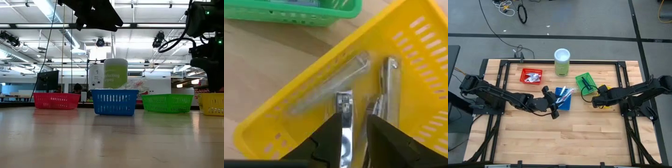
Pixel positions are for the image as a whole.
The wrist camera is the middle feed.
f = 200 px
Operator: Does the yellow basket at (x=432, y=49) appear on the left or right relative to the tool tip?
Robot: right
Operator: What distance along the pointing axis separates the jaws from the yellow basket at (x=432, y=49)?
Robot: roughly 2.3 in
